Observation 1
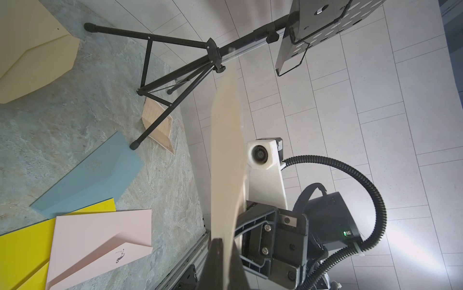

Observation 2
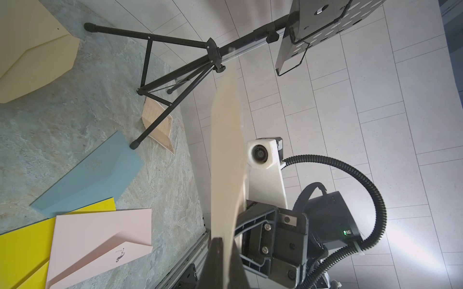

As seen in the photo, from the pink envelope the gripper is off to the right.
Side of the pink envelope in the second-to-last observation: left.
